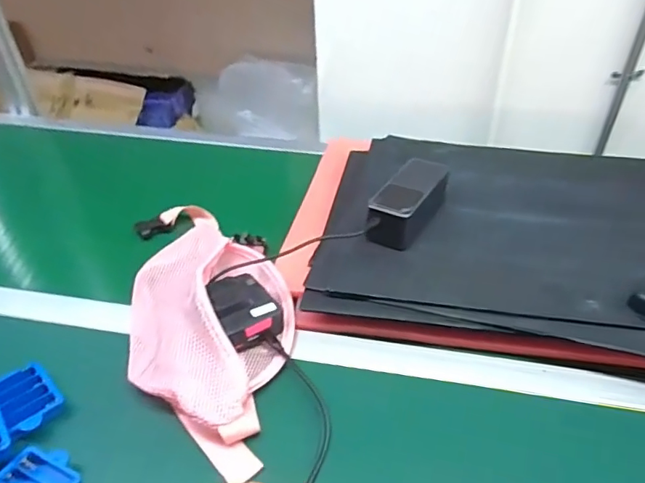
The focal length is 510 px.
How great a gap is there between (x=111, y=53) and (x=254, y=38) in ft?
1.445

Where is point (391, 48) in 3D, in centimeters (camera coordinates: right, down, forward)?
(14.4, -38.5, 108.2)

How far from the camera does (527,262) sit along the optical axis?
0.564m

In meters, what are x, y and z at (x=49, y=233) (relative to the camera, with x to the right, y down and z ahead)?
(-0.756, -0.014, 1.476)

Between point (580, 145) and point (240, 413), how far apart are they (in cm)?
93.4

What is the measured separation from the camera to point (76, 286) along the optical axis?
1.558m

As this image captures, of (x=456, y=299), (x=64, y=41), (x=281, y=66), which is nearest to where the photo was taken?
(x=456, y=299)

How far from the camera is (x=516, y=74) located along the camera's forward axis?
1010 mm

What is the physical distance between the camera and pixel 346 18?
41.86 inches

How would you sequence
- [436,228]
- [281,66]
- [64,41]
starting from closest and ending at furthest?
[436,228] < [281,66] < [64,41]

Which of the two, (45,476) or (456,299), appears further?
(456,299)

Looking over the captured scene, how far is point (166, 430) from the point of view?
0.508 meters

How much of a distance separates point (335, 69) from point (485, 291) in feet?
2.385

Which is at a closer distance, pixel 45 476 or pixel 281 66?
pixel 45 476

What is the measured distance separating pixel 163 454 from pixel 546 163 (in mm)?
599

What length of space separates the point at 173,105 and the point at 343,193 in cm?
104.2

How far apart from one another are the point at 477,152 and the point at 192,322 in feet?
1.565

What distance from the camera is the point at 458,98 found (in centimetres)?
107.7

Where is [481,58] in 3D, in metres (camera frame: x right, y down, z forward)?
(0.313, -0.351, 1.022)

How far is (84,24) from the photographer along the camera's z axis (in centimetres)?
162.5

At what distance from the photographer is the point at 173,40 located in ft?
5.444

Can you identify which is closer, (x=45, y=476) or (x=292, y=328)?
(x=45, y=476)

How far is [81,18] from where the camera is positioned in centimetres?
162.2
